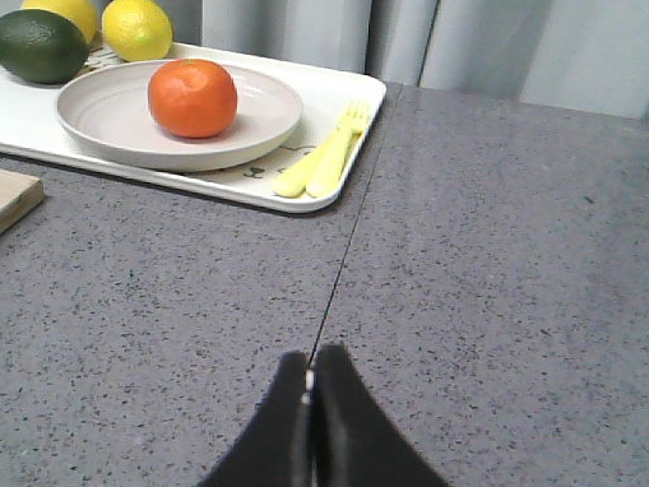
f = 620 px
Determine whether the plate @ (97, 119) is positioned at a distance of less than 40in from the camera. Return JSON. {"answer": true}
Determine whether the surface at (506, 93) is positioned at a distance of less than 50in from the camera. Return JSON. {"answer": true}
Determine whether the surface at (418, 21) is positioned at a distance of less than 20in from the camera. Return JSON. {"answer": false}
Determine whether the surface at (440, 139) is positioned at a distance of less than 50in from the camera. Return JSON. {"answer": true}
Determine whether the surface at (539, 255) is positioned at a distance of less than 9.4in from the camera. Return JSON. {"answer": false}
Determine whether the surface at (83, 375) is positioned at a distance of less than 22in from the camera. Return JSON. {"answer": true}
